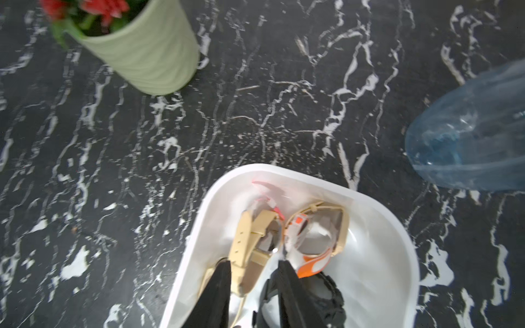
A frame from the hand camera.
Toward the orange-and-white-strap watch near (309, 262), how far does the beige-strap watch near (244, 241) need to go in each camera direction: left/right, up/down, forward/back? (in mm) No need to be exact. Use signs: + is left and down and forward. Return JSON.

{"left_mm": -56, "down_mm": 22, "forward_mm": 12}

From the camera's viewpoint, is the pink fragment near (276, 210) to the left of the gripper? Return JSON.

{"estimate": false}

In the displayed image, does the pink fragment near (276, 210) lie down or up relative to the orange-and-white-strap watch near (309, 262)? Return JSON.

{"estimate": "up"}

